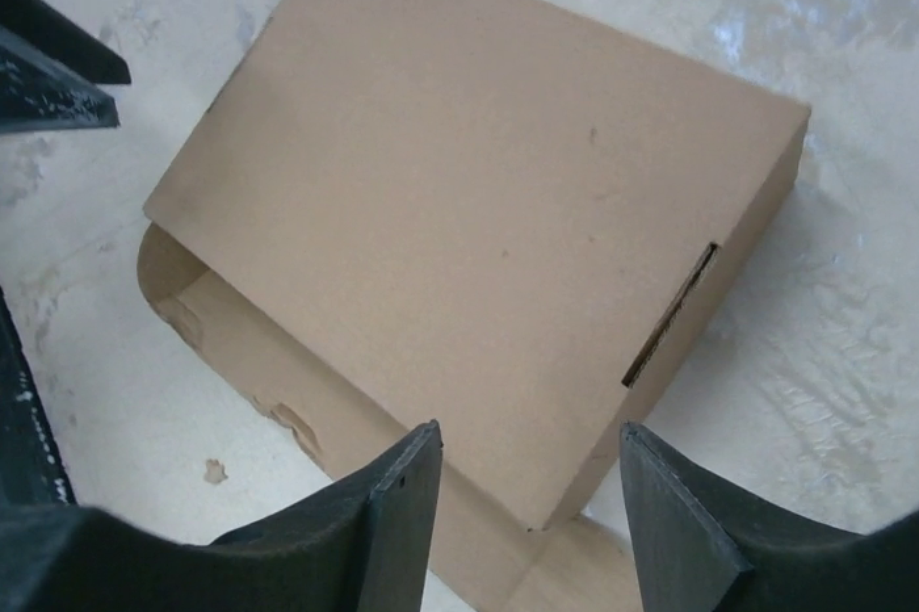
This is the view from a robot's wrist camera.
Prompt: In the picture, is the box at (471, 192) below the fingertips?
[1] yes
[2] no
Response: 2

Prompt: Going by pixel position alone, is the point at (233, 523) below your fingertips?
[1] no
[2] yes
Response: 2

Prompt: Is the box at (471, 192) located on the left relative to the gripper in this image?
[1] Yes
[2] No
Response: 1

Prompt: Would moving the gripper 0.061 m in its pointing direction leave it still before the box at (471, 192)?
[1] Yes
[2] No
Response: 1

